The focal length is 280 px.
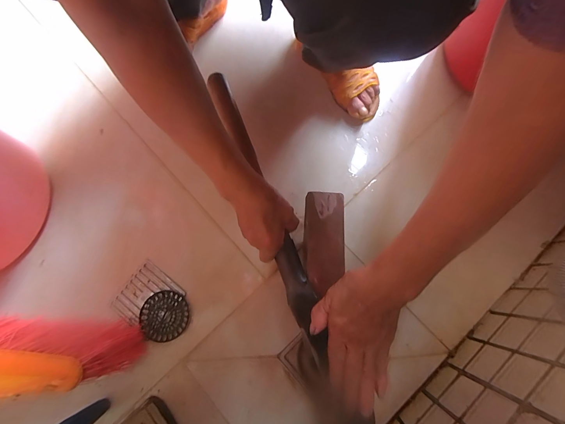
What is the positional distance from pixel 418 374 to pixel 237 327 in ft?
0.88

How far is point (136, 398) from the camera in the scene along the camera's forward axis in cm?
39.2

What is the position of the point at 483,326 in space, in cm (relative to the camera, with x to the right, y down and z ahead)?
(27.9, 15.9, 38.6)

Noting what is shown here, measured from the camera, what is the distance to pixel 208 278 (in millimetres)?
432

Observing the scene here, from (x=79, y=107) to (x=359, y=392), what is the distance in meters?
0.64

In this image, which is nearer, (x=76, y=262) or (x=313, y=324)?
(x=313, y=324)

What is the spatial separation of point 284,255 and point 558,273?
340 mm

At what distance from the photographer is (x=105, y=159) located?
0.47 meters

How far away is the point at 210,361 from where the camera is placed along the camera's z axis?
401 millimetres

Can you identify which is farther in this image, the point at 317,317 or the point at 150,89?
the point at 317,317

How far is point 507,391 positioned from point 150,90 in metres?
0.45

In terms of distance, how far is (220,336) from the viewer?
0.41 meters

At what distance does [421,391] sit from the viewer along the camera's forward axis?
1.257ft

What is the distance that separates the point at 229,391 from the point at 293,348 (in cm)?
10.7

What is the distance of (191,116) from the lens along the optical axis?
26.9cm

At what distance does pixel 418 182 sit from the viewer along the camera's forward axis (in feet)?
1.46

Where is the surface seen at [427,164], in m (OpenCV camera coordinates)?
(0.235, -0.077, 0.452)

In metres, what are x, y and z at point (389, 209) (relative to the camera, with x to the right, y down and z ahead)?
(0.170, -0.003, 0.441)

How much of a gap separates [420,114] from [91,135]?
573mm

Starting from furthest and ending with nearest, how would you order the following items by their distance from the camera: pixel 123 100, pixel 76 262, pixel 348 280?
pixel 123 100
pixel 76 262
pixel 348 280

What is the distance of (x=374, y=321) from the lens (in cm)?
29.6

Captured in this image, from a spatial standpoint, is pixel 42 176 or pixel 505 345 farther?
pixel 42 176

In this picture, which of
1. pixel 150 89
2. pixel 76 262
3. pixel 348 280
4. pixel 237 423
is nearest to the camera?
pixel 150 89
